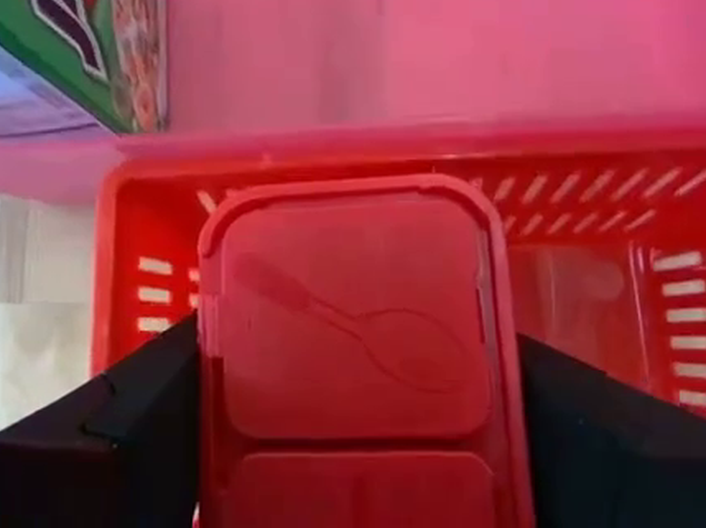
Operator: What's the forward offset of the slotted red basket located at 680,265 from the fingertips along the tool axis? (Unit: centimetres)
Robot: About 3.1 cm along the axis.
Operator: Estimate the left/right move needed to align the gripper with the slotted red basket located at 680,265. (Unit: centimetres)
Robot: About 9.2 cm right.
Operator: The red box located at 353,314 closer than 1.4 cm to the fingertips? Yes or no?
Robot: No
